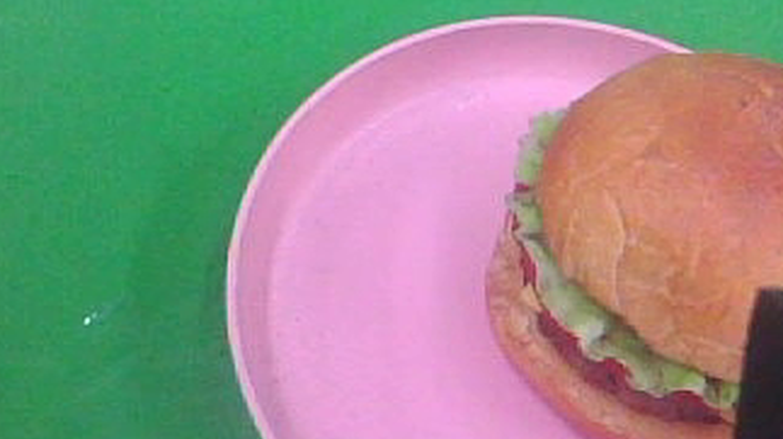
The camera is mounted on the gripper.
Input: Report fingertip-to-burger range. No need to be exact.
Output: 22 centimeters
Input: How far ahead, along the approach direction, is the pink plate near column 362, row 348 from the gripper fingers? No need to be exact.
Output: 23 centimeters
